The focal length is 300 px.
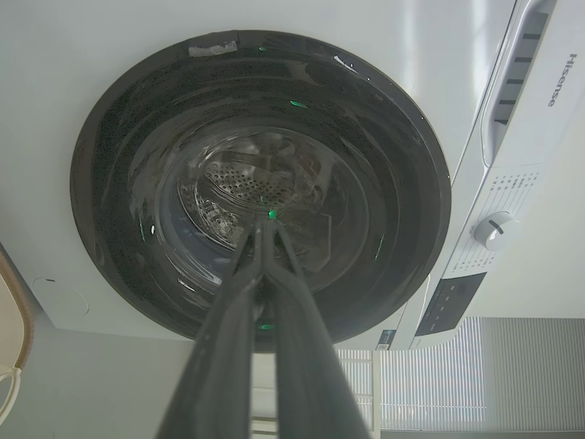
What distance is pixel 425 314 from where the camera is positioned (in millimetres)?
595

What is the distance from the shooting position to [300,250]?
19.90 inches

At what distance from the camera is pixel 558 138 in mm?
384

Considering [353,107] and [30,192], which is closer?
[353,107]

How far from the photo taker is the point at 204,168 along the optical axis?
1.401ft

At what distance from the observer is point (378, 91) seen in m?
0.311

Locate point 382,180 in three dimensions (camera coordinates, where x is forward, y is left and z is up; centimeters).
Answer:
(38.3, -11.1, 4.9)

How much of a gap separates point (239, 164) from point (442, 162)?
0.261 metres

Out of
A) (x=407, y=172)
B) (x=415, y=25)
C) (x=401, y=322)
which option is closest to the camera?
(x=415, y=25)

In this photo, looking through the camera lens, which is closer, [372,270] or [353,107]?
[353,107]

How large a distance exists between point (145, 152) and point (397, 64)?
0.306 meters

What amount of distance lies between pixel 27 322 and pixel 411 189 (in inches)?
22.38

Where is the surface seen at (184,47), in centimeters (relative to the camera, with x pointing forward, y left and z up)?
(28.0, 10.6, 16.9)

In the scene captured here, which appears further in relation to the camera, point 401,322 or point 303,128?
point 401,322

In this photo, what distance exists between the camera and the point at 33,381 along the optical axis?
1.905ft

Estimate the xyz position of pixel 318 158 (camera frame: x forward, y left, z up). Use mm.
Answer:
(398, -33, 80)

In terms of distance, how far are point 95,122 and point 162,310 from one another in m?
0.319

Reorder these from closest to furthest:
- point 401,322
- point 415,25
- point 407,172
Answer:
1. point 415,25
2. point 407,172
3. point 401,322

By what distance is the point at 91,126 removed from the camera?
12.74 inches

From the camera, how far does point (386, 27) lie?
0.296 metres

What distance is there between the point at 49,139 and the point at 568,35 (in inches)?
24.59

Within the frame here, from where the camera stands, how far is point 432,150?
0.350 meters

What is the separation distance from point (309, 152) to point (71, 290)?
1.708ft
